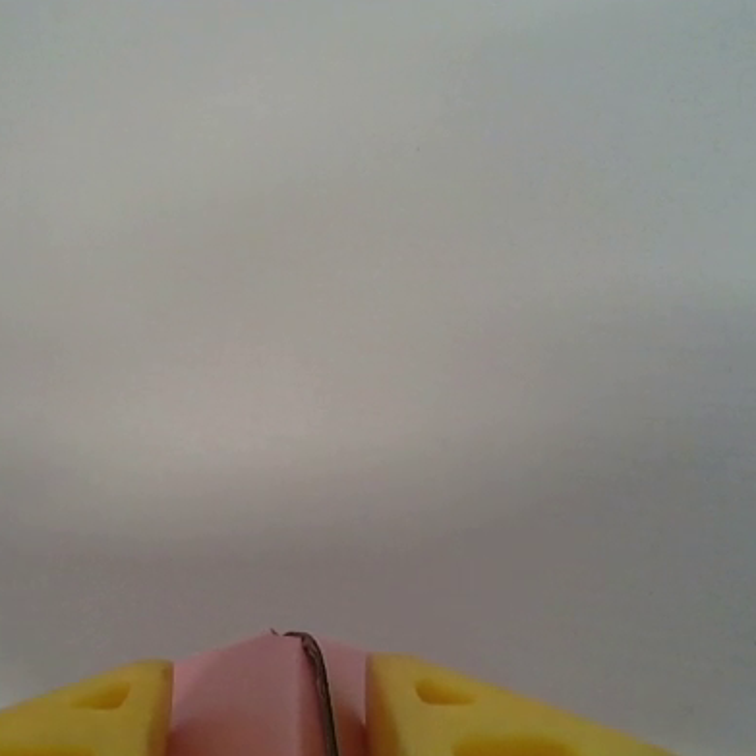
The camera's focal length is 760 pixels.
offset fingertips→the box located at (248, 755), gripper frame, all three axes
No need to be exact.
0cm left / 0cm down / 1cm back
